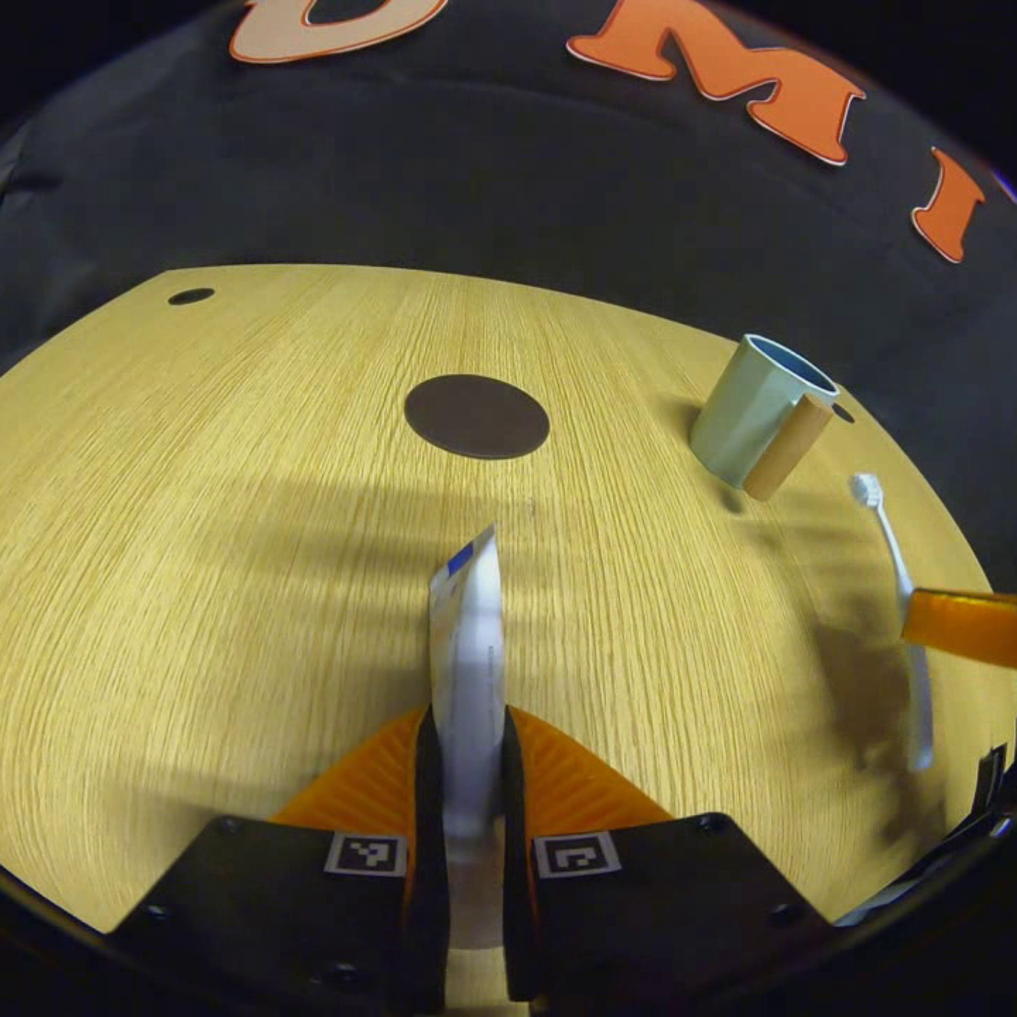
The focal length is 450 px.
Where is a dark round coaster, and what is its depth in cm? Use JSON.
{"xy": [473, 414], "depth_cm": 27.6}
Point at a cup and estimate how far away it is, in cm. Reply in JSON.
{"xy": [769, 379], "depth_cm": 22.4}
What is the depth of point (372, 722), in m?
0.14
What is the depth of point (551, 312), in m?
0.44
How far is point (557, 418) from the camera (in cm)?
29.0
